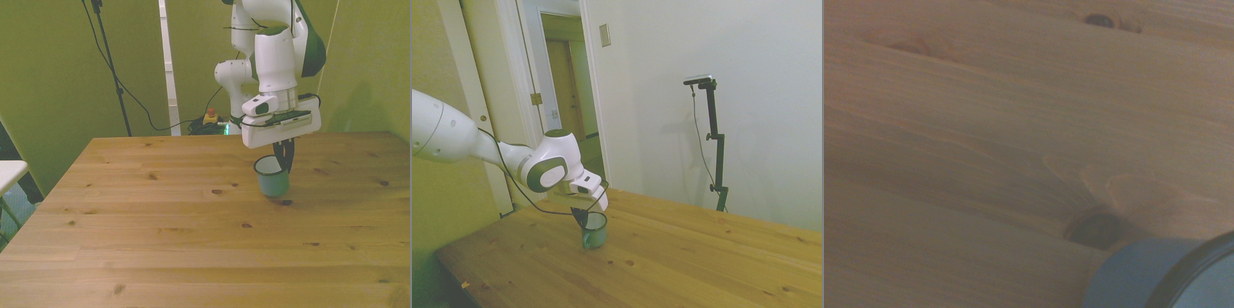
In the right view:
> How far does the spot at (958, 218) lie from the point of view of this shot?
approximately 22.4 cm
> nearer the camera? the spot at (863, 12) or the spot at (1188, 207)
the spot at (1188, 207)
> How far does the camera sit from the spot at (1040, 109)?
approximately 24.0 cm
